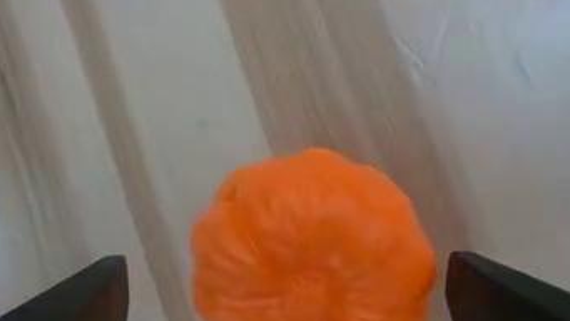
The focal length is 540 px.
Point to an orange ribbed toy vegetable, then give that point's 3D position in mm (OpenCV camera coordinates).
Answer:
(313, 271), at (5, 21, 104)

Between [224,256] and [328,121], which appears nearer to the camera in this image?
[224,256]

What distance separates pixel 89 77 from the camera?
151 millimetres

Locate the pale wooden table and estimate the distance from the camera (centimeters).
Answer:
(2,77), 15.6 centimeters

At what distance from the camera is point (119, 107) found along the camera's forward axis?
0.15 metres

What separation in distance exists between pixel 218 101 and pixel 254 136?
0.01m

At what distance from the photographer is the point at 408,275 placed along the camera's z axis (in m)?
0.11

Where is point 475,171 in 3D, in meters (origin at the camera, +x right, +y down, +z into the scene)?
(0.046, 0.003, 0.135)

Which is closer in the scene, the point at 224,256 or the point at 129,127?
the point at 224,256

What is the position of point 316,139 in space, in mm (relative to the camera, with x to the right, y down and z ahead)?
(8, -5, 141)

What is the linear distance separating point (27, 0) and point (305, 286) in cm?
11.7

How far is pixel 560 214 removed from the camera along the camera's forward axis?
0.13 meters

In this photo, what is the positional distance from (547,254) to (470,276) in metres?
0.04

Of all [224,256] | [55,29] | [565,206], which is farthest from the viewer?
[55,29]

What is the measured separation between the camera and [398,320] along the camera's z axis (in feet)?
0.35

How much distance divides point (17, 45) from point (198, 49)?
0.185 feet

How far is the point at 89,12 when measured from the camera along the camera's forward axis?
151mm

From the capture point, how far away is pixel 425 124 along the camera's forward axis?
0.449ft

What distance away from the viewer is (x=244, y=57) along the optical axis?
14.4 centimetres
